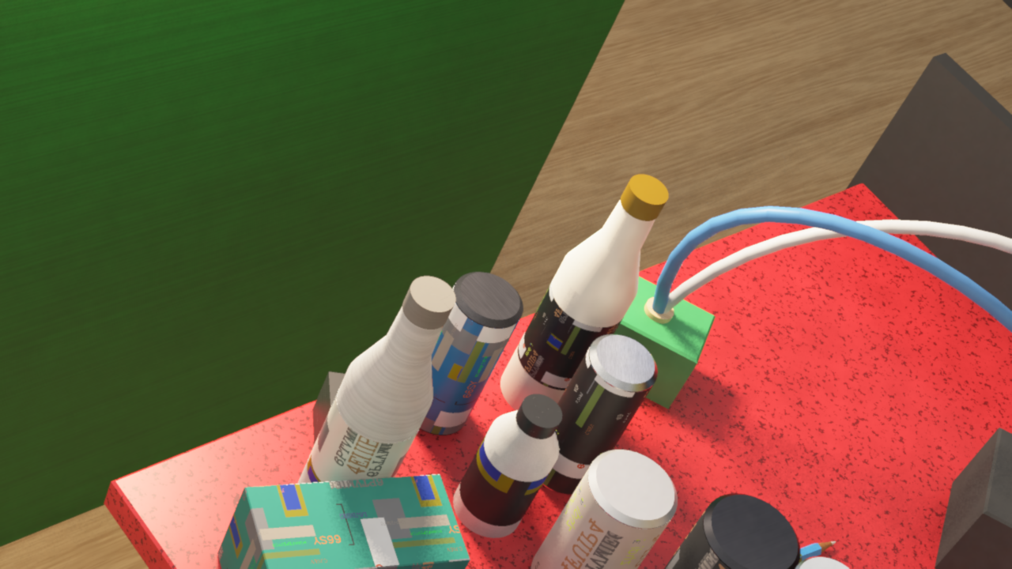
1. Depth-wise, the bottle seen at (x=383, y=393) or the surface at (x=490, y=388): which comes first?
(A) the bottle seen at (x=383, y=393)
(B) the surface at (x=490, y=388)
A
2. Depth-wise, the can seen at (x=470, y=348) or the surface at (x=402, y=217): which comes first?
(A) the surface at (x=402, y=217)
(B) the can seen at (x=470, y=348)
B
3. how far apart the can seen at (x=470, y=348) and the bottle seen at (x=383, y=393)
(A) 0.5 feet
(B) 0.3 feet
A
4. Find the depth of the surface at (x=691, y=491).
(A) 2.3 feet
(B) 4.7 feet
B
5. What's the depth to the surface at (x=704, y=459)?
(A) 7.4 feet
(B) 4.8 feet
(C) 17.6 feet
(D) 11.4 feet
B
